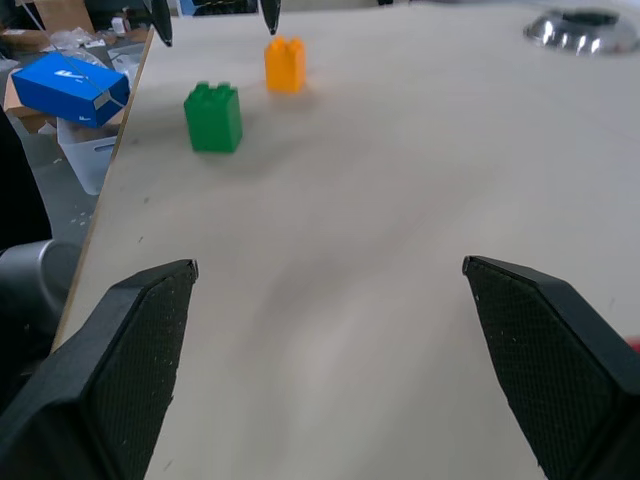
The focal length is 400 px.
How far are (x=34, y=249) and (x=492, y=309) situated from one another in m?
0.38

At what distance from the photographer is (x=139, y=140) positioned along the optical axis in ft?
1.05

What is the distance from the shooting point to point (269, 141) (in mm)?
310

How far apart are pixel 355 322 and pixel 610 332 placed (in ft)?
0.41

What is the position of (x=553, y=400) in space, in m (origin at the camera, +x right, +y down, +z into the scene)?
(0.041, 0.028, 0.067)

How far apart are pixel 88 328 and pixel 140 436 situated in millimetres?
20

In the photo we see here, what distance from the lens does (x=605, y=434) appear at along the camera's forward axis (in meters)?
0.06

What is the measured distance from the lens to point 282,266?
8.24 inches

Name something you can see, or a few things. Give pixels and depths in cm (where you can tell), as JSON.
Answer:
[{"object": "green cube", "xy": [213, 117], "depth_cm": 27.2}, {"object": "blue box", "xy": [70, 84]}]

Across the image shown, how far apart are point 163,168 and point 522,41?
0.49 meters

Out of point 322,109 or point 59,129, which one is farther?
point 59,129

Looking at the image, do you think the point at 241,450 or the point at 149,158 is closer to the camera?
the point at 241,450

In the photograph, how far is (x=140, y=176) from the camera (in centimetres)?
28.2

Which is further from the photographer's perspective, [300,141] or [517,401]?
[300,141]

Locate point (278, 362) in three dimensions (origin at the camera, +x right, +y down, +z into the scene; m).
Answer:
(-0.015, 0.052, 0.168)

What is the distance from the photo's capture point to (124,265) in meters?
0.21

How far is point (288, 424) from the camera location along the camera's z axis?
148mm

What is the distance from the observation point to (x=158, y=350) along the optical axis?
7.6 cm
